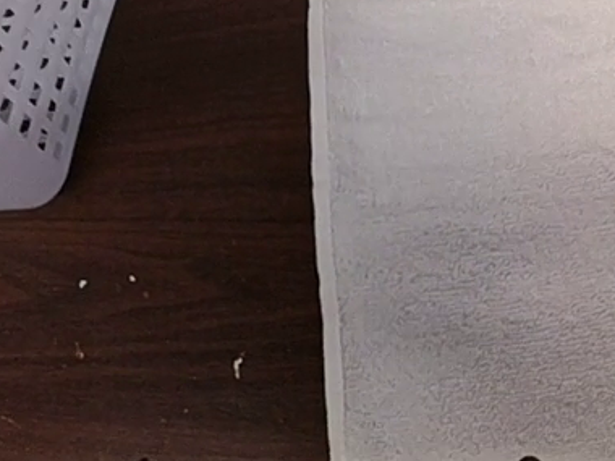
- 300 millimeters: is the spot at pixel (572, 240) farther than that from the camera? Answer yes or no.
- No
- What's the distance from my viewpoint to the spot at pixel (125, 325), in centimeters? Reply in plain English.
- Seen from the camera, the spot at pixel (125, 325) lies at a depth of 18.3 centimeters.
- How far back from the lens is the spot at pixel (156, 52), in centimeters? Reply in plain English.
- The spot at pixel (156, 52) has a depth from the camera of 20.2 centimeters.
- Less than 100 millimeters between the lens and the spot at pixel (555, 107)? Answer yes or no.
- No
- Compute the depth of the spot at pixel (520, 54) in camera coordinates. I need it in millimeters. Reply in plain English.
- The spot at pixel (520, 54) sits 168 millimeters from the camera.
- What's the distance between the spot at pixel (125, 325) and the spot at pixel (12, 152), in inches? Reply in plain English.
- Straight-line distance, the spot at pixel (125, 325) to the spot at pixel (12, 152): 2.8 inches.
